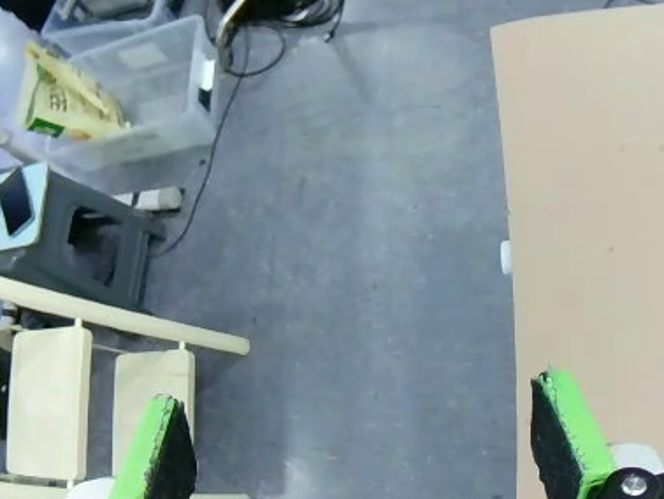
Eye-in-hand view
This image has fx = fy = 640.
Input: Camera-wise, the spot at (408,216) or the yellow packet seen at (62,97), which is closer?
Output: the spot at (408,216)
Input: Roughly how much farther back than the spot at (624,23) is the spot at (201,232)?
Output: 3.9 feet
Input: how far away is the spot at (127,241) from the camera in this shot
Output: 5.2 feet
